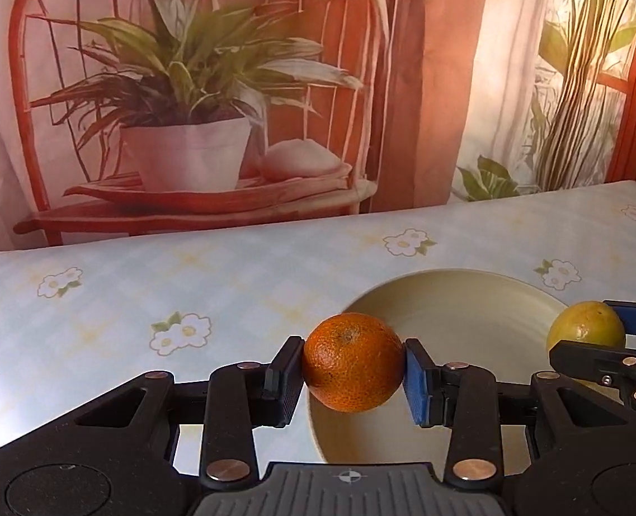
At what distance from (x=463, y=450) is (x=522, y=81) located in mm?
505

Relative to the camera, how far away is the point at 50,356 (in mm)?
253

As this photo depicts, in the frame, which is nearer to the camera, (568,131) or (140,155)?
(140,155)

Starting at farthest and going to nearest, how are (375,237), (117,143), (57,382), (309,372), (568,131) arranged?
(568,131), (117,143), (375,237), (57,382), (309,372)

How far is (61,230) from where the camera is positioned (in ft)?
1.494

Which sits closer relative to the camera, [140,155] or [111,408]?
[111,408]

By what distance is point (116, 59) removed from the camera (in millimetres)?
344

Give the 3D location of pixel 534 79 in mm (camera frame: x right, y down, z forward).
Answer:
(268, -225, 440)

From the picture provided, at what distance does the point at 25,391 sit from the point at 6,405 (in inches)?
0.77

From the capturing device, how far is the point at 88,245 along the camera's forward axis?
1.180 ft

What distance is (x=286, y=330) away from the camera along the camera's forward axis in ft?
0.920

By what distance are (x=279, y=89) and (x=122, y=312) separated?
0.849 ft

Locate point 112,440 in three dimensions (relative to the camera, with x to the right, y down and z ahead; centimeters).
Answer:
(-3.8, 3.3, 6.5)

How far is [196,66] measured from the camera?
36.6 centimetres

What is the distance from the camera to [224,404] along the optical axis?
85 millimetres

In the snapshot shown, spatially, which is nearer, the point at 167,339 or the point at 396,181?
the point at 167,339

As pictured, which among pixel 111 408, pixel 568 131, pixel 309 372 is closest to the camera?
pixel 111 408

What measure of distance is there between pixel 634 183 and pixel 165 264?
1.946ft

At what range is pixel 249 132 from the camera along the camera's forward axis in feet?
1.376

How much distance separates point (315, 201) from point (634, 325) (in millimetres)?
368

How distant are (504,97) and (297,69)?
0.260 meters

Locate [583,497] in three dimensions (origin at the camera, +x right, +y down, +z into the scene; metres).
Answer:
(0.039, 0.037, 0.046)

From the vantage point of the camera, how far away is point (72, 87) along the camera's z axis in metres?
0.349
